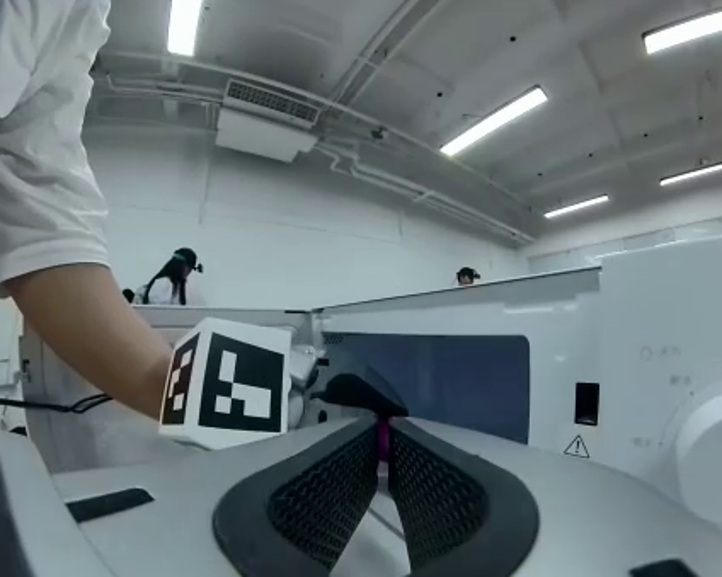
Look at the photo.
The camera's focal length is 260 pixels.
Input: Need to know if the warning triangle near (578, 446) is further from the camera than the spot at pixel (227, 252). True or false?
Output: false
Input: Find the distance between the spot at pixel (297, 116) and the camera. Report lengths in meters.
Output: 2.13
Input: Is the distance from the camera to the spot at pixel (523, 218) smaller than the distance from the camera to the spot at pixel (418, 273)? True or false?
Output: false
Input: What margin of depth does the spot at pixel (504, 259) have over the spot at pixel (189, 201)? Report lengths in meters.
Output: 2.76
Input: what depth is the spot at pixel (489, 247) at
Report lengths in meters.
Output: 4.77
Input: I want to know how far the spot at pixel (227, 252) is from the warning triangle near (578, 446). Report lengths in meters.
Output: 2.80
